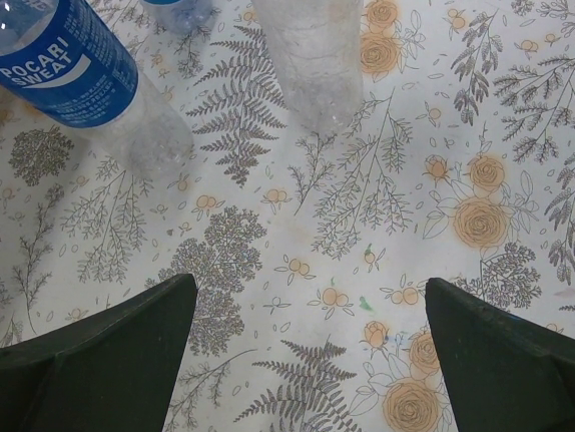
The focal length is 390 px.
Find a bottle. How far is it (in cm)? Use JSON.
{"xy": [63, 61], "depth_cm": 19.5}
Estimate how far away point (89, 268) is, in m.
0.33
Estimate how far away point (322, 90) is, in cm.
27.8
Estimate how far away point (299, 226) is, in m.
0.32
